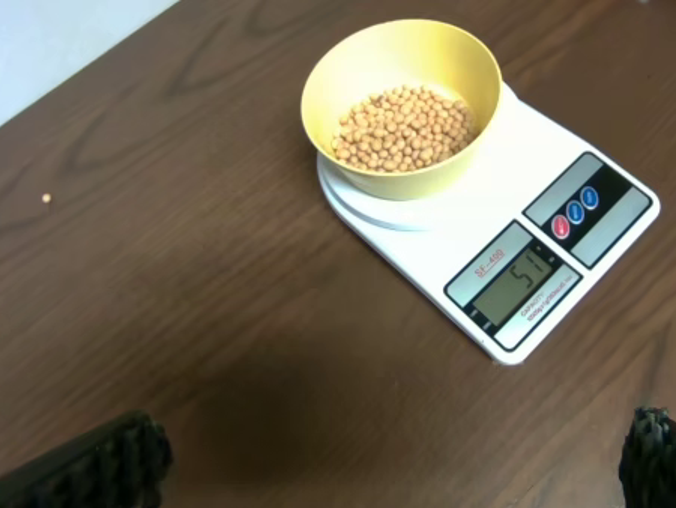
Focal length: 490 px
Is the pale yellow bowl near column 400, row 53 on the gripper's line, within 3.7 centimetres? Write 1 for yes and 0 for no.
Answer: 0
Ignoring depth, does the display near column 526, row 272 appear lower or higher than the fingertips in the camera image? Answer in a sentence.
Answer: The display near column 526, row 272 is higher in the camera image.
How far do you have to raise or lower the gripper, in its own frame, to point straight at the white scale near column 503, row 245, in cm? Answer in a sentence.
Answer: The gripper's vertical error to the white scale near column 503, row 245, expressed in its own frame, is 5 centimetres down.
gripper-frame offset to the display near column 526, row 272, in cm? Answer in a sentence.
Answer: The fingertips will meet the display near column 526, row 272 after a gripper-frame move of 8 centimetres to the right, 6 centimetres down and 20 centimetres forward.
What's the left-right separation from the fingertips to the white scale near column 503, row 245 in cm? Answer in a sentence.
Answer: For the fingers to line up with the white scale, the hand should shift 7 centimetres to the right.
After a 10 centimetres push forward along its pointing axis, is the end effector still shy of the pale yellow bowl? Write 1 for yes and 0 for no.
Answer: 1
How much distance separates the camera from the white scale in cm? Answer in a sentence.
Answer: The estimated depth of the white scale from the camera is 30 centimetres.
